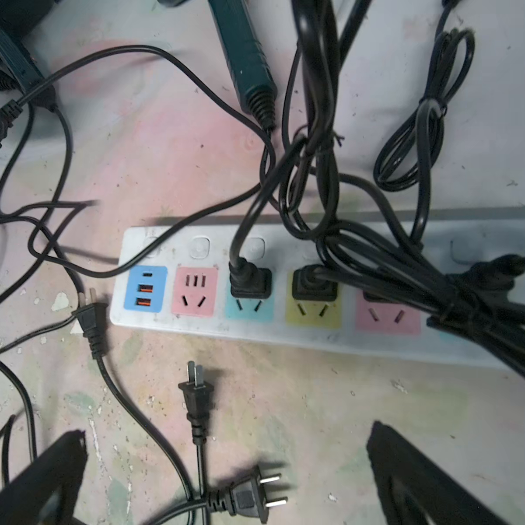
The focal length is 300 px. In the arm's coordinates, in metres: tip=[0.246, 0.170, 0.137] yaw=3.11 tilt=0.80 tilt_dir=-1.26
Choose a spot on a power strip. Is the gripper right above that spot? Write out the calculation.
Power strip: at (363, 338)
Spot straight below the gripper: (280, 398)
Offset right in the image ≈ 0.055 m
Offset up in the image ≈ 0.036 m
Image right, in the arm's axes = (cos(yaw), sin(yaw)) = (cos(3.11), sin(3.11)) = (-1.000, 0.032)
Image up, in the arm's axes = (-sin(yaw), cos(yaw)) = (-0.032, -1.000)
Move = offset right × image right + offset up × image up = 0.055 × (-1.000, 0.032) + 0.036 × (-0.032, -1.000) = (-0.056, -0.034) m
Target = tip + move = (0.246, 0.170) + (-0.056, -0.034) = (0.190, 0.136) m
Length of the move = √((-0.056)² + (-0.034)²) = 0.066 m
Lined up (within 0.02 m)? 0.066 ≥ 0.02, so no
